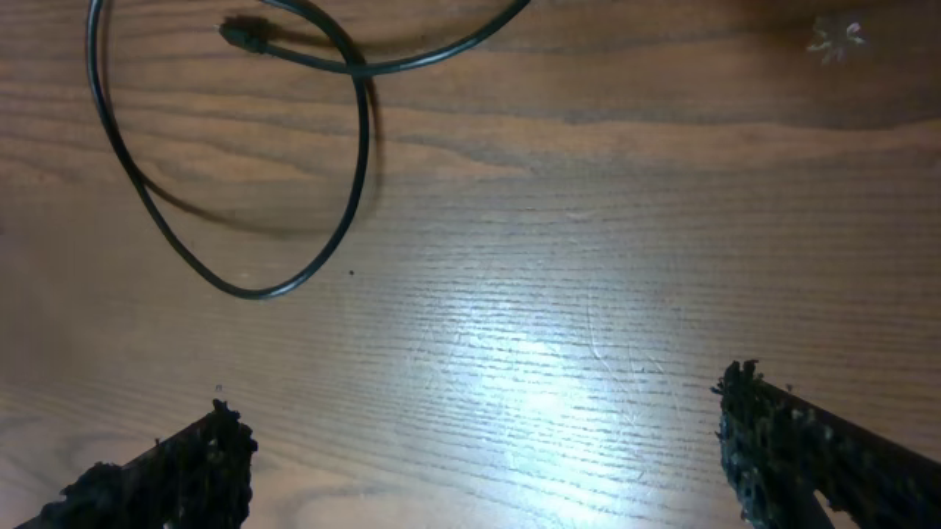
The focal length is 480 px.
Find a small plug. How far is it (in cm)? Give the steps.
Position in the image: (243, 30)
Edge pixels: (218, 28), (267, 37)
Apparent size = sqrt((267 - 218)**2 + (37 - 28)**2) = 50 px
True size ~ 2.3 cm
Depth = focal length * true size / apparent size = 480 * 2.3 / 50 = 22.1 cm
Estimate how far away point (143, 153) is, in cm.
26.3
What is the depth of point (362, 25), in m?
0.206
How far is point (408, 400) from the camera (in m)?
0.255
